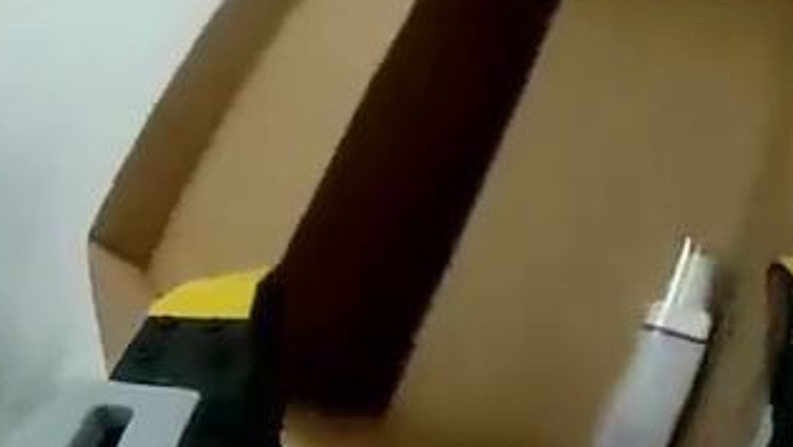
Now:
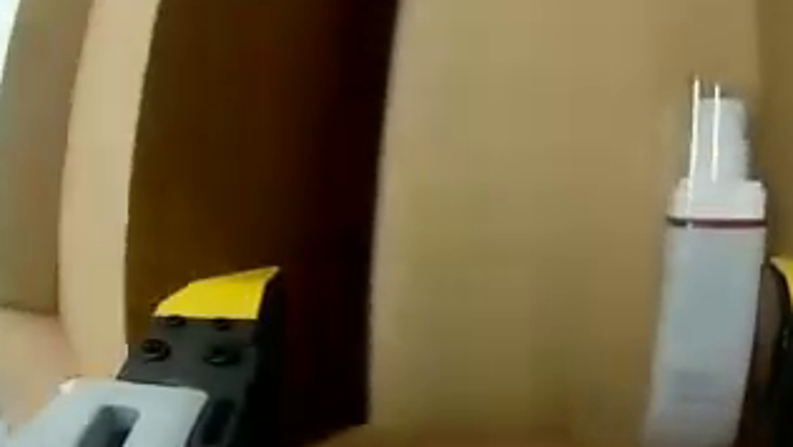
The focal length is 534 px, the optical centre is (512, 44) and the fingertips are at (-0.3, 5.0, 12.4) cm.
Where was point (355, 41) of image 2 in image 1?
[462, 156]
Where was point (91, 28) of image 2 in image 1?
[249, 75]
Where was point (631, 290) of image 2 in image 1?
[599, 372]
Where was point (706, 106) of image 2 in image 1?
[690, 257]
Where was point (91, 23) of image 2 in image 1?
[250, 71]
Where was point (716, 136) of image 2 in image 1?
[689, 277]
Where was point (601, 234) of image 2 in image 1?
[593, 326]
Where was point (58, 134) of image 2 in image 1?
[205, 132]
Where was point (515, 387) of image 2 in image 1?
[496, 419]
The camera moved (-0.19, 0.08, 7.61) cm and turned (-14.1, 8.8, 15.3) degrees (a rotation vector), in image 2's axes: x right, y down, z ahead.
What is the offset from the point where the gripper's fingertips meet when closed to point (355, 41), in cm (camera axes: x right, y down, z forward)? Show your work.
Match in image 1: (462, 156)
Lens distortion: too large to triangulate
Depth by eye ≈ 17.4 cm
Right of the camera ≈ -5.3 cm
Down from the camera ≈ -0.1 cm
Offset = (right, down, depth) - fingertips = (-5.3, -0.1, 17.4) - (-0.3, 5.0, 12.4) = (-5.0, -5.1, 5.0) cm
Would the fingertips close on that exact spot? no
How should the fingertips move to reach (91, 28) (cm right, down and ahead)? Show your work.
Match in image 1: (249, 75)
Lens distortion: too large to triangulate
Depth by eye ≈ 19.0 cm
Right of the camera ≈ -19.5 cm
Down from the camera ≈ -0.7 cm
Offset = (right, down, depth) - fingertips = (-19.5, -0.7, 19.0) - (-0.3, 5.0, 12.4) = (-19.2, -5.7, 6.6) cm
Would the fingertips close on that exact spot? no
